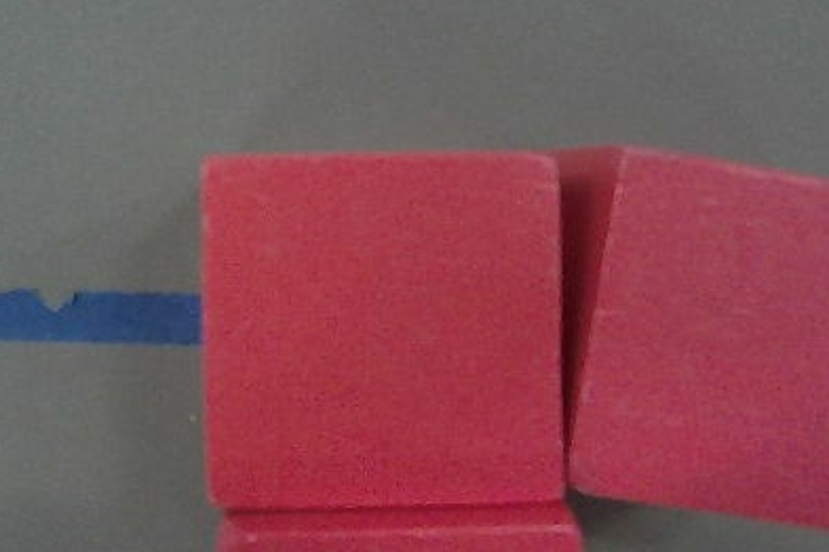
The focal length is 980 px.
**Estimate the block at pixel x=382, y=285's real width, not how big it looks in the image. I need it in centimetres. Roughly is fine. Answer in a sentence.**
My estimate is 5 cm.

